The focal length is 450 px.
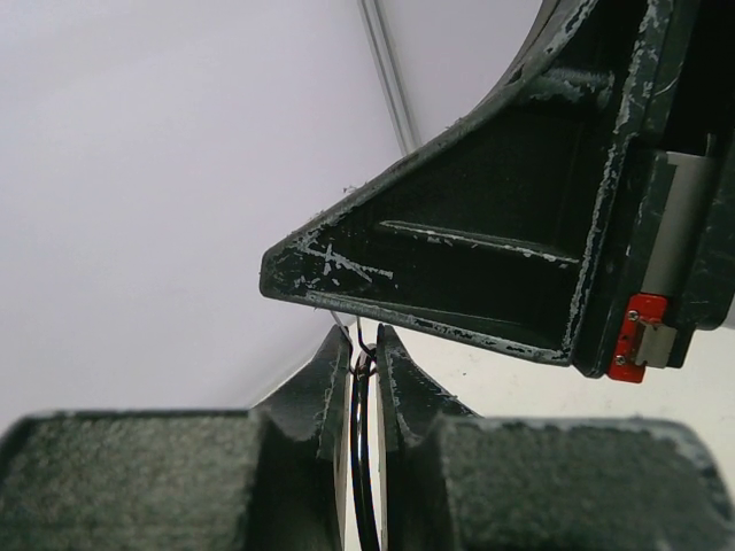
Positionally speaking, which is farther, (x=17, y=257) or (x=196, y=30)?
(x=196, y=30)

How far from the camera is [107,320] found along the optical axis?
0.598m

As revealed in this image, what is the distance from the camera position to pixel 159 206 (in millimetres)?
612

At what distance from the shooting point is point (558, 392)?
562 mm

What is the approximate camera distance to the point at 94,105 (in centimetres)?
54.2

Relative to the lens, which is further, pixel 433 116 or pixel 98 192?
pixel 433 116

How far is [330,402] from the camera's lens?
8.5 cm

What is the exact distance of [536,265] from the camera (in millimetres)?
112

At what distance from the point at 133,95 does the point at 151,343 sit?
1.094ft

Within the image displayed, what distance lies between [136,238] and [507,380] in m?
0.534

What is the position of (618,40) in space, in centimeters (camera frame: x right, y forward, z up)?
(5.4, 9.6, 5.1)

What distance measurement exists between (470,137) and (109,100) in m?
0.593

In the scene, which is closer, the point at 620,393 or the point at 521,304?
the point at 521,304

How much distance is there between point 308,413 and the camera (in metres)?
0.077

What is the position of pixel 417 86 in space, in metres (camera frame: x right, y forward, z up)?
(0.087, 0.786, 0.339)

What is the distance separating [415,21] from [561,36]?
720 mm

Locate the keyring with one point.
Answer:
(363, 458)

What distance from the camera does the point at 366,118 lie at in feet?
2.647
